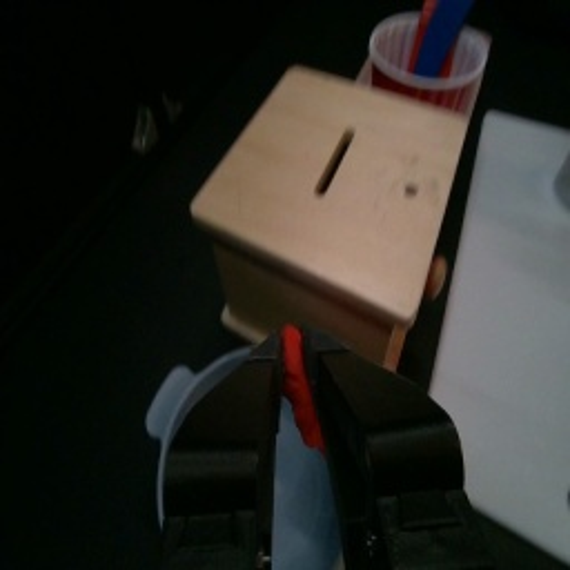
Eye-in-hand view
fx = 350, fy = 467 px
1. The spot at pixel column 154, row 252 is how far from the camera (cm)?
35.9 centimeters
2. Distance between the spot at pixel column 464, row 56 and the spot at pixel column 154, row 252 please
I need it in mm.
336 millimeters
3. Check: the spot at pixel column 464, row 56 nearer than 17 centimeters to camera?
no
